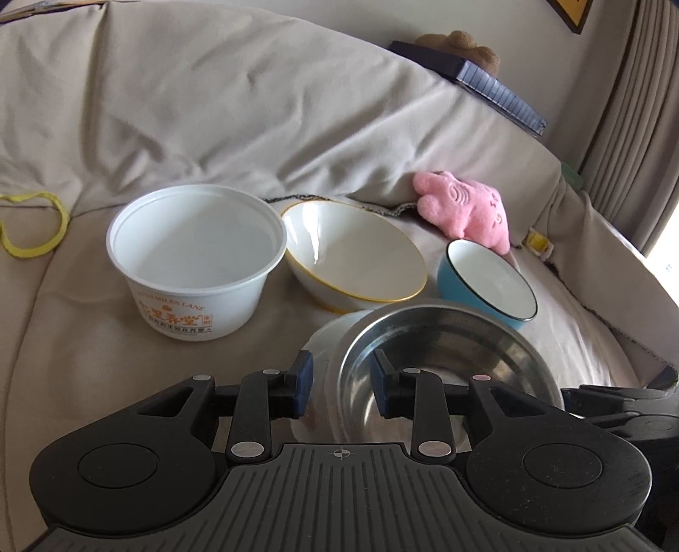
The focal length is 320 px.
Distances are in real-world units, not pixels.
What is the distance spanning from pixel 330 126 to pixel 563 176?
76.6cm

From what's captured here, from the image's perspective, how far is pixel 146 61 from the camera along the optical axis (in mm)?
284

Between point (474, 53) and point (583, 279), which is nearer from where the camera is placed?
point (474, 53)

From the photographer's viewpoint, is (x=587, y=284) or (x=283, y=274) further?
(x=587, y=284)

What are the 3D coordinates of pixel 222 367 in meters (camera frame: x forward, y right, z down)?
(0.235, -0.094, 0.070)

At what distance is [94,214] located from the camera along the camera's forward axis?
0.325m

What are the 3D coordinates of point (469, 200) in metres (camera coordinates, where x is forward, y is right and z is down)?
(0.544, 0.237, -0.146)

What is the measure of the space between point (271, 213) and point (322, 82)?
26.6cm

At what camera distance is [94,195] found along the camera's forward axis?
348mm

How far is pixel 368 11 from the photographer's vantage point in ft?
1.720

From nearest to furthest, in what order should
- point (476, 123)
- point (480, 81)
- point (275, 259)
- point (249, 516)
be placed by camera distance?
1. point (249, 516)
2. point (275, 259)
3. point (480, 81)
4. point (476, 123)

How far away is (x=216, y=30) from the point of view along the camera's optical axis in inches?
11.68

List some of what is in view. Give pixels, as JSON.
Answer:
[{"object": "white plate", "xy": [326, 343]}]

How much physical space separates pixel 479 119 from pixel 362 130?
0.280 meters

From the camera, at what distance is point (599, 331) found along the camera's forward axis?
550 millimetres

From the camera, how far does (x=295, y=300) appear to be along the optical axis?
311mm

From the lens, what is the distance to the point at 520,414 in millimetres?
73

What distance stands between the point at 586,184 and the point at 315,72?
98.9cm
